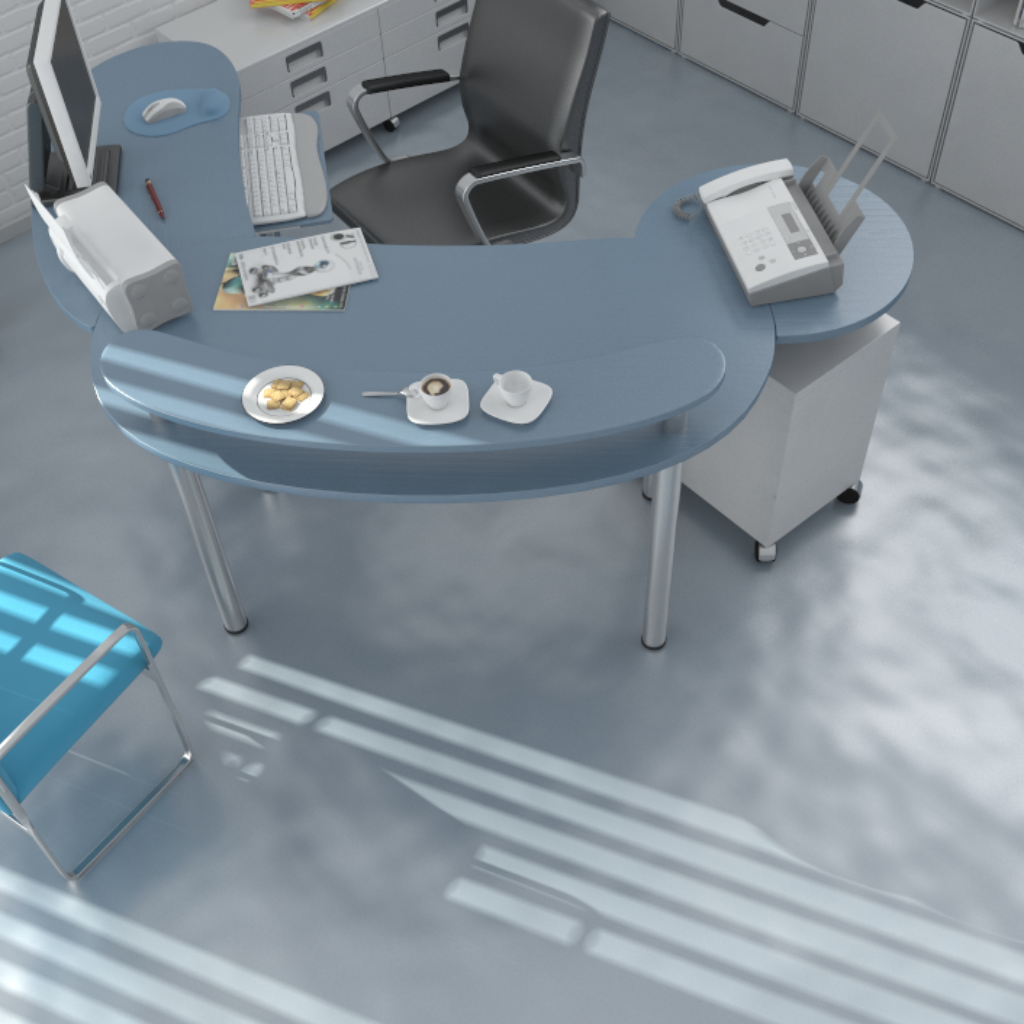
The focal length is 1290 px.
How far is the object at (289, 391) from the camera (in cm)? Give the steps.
Edges: (242, 396), (323, 396)
Actual size ~ 15.8 cm
Size in the image = 323 - 242 = 81 px
Distance from the camera = focal length * actual size / size in the image = 1290 * 15.8 / 81 = 251.6 cm
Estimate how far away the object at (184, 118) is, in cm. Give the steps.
Edges: (124, 124), (229, 98)
Actual size ~ 28.7 cm
Size in the image = sqrt((229 - 124)**2 + (124 - 98)**2) = 108 px
Distance from the camera = focal length * actual size / size in the image = 1290 * 28.7 / 108 = 342.8 cm
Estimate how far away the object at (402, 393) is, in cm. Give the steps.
Edges: (365, 397), (418, 390)
Actual size ~ 10.3 cm
Size in the image = sqrt((418 - 365)**2 + (397 - 390)**2) = 53 px
Distance from the camera = focal length * actual size / size in the image = 1290 * 10.3 / 53 = 250.7 cm
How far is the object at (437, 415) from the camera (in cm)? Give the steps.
Edges: (405, 400), (469, 400)
Actual size ~ 12.1 cm
Size in the image = 469 - 405 = 64 px
Distance from the camera = focal length * actual size / size in the image = 1290 * 12.1 / 64 = 243.9 cm
